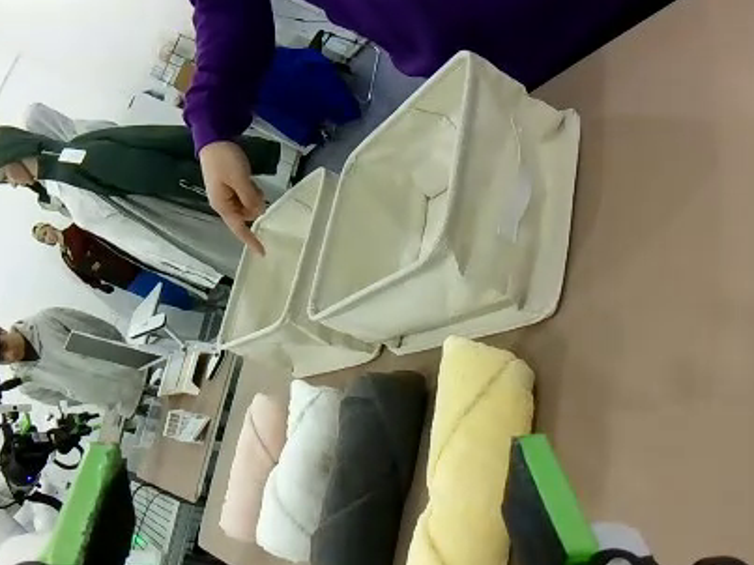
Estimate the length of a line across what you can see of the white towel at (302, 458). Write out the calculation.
True size ≈ 20.4 cm
Endpoints: (280, 556), (319, 388)
Size in pixels = √((319 − 280)² + (556 − 388)²) = 172 px
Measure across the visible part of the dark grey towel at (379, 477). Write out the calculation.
True size ≈ 7.6 cm
Endpoints: (333, 468), (408, 484)
Size in pixels = √((408 − 333)² + (484 − 468)²) = 77 px
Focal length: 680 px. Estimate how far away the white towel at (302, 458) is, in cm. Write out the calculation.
Depth = focal length × true size ÷ size in pixels = 680 × 20.4 ÷ 172 = 80.7 cm
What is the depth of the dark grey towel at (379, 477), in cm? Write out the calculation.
Depth = focal length × true size ÷ size in pixels = 680 × 7.6 ÷ 77 = 67.1 cm
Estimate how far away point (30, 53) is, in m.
5.094
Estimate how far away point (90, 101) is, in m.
5.463
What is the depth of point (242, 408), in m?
1.238
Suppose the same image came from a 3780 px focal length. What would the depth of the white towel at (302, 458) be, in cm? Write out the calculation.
Depth = focal length × true size ÷ size in pixels = 3780 × 20.4 ÷ 172 = 448.3 cm
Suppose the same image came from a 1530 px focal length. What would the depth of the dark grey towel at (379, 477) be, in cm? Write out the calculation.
Depth = focal length × true size ÷ size in pixels = 1530 × 7.6 ÷ 77 = 151.0 cm
